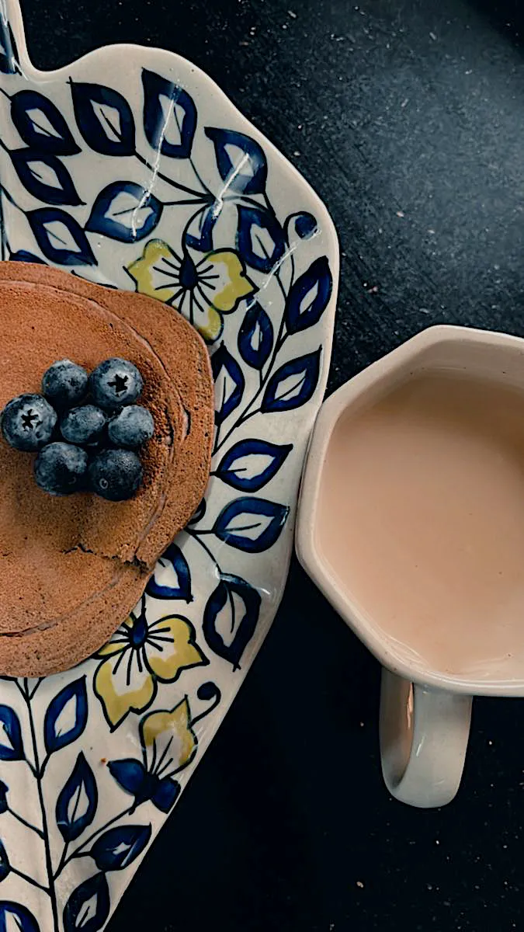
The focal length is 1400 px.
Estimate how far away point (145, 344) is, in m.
0.397
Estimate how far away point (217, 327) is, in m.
0.399
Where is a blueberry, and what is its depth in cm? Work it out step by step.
Pixel: (60, 469)
Opposite edges: (36, 484), (86, 453)
Apparent size = √((86 - 36)² + (484 - 453)²) = 59 px
Physical size ≈ 1.5 cm
Depth = focal length × physical size / apparent size = 1400 × 1.5 / 59 = 35.6 cm
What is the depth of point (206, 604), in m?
0.391
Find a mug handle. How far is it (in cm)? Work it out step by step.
Pixel: (421, 741)
Opposite edges: (414, 683), (431, 806)
Apparent size = √((431 - 414)² + (806 - 683)²) = 124 px
Physical size ≈ 3.1 cm
Depth = focal length × physical size / apparent size = 1400 × 3.1 / 124 = 35.0 cm
